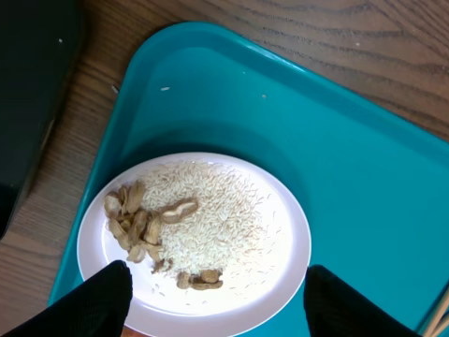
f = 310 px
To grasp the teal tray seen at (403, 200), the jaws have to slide right.
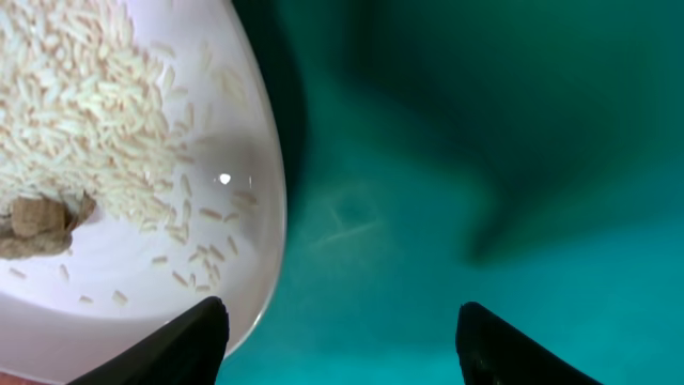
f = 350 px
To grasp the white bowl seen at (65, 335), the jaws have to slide left.
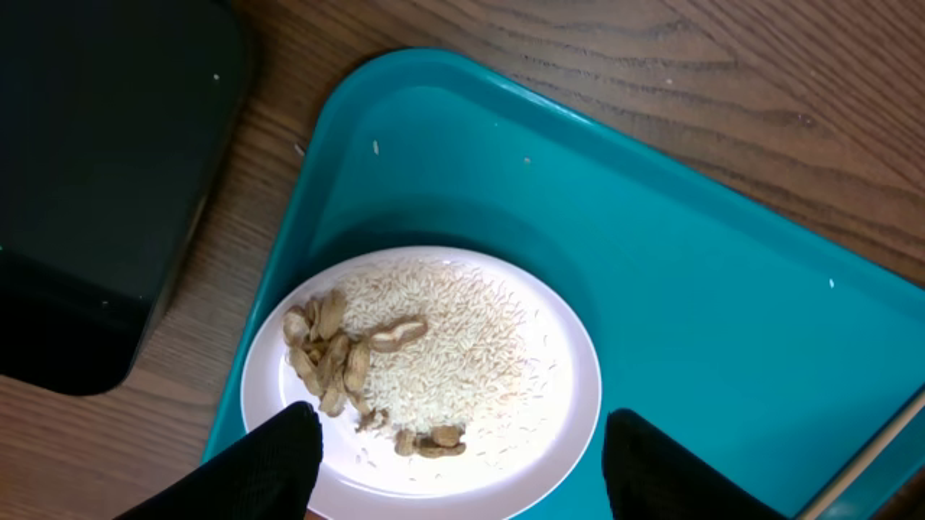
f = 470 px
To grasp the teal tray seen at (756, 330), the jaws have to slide right.
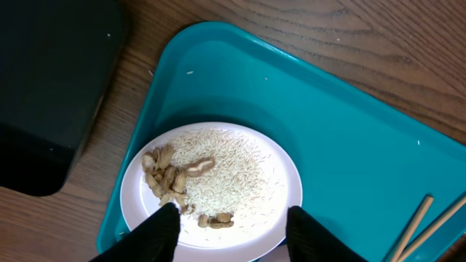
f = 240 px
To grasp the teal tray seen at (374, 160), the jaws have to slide right.
